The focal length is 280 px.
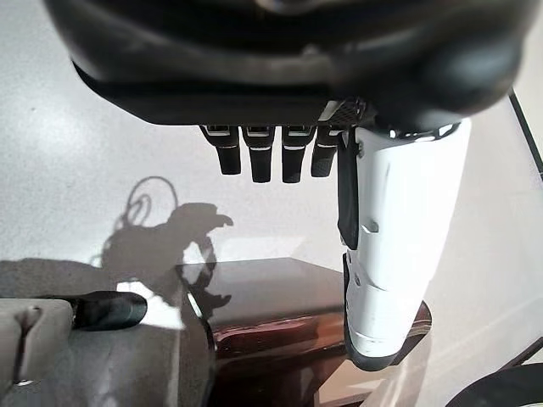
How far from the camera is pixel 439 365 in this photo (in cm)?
75.4

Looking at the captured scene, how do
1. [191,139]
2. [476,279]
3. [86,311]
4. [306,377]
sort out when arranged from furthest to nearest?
[476,279] → [191,139] → [86,311] → [306,377]

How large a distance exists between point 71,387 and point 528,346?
133.0cm

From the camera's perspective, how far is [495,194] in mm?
1108

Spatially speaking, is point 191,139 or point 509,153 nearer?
point 191,139

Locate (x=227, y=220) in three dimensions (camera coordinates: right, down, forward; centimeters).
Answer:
(-12.0, 4.6, 63.0)

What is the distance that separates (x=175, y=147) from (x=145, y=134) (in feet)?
0.216

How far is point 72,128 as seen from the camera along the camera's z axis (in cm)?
54.8

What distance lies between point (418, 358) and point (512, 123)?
1252 millimetres

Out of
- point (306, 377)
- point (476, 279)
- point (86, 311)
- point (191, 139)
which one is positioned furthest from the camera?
point (476, 279)

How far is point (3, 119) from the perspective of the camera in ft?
1.649

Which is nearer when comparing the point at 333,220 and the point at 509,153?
the point at 333,220

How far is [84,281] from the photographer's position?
1.589ft

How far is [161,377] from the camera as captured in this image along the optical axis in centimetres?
49.4

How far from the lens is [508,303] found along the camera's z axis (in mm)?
970

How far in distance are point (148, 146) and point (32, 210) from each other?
0.235m

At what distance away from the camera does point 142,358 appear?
19.29 inches

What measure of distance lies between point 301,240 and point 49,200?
0.524m

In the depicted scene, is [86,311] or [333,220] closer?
[86,311]

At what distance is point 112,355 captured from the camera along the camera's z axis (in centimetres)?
47.3

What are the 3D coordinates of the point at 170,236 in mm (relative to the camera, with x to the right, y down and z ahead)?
(-227, 76, 566)

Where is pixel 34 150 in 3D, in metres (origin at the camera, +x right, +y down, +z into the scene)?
(-0.458, -0.093, 0.509)

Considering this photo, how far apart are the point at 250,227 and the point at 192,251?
0.142m
